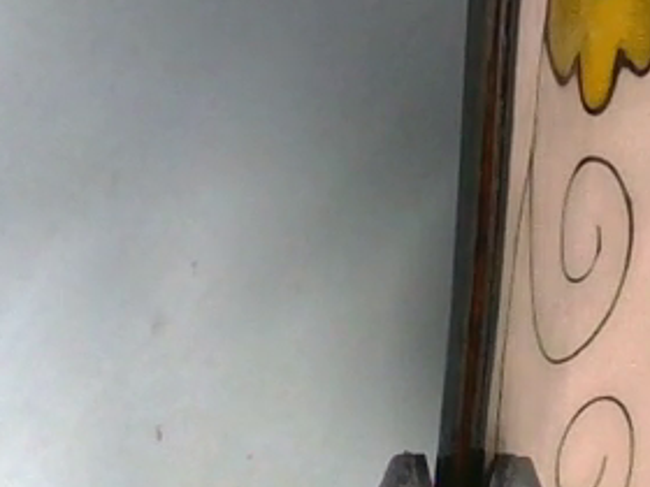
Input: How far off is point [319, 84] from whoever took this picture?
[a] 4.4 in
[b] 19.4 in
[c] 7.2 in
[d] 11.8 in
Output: [c] 7.2 in
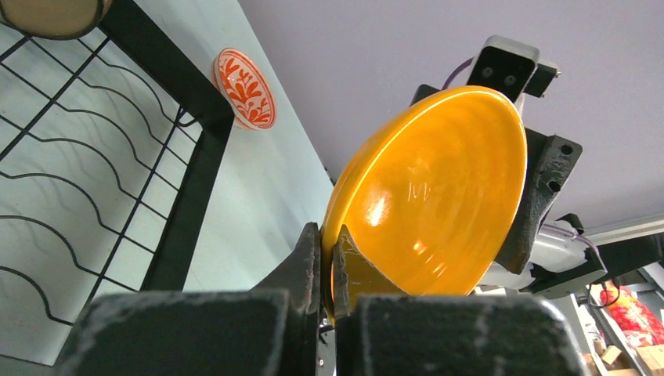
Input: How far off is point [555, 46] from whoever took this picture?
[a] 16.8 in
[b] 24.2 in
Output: [b] 24.2 in
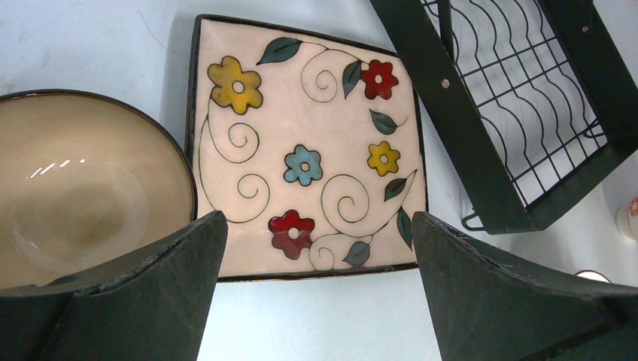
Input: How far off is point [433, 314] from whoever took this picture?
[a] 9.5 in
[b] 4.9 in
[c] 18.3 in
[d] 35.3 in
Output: [b] 4.9 in
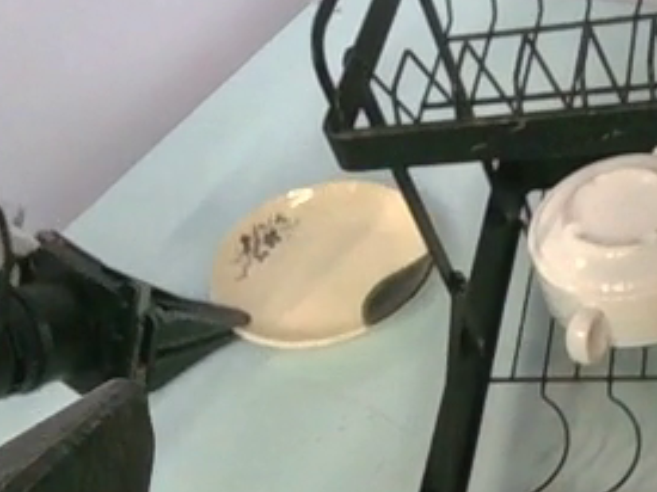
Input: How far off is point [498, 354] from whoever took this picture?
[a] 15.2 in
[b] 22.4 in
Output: [b] 22.4 in
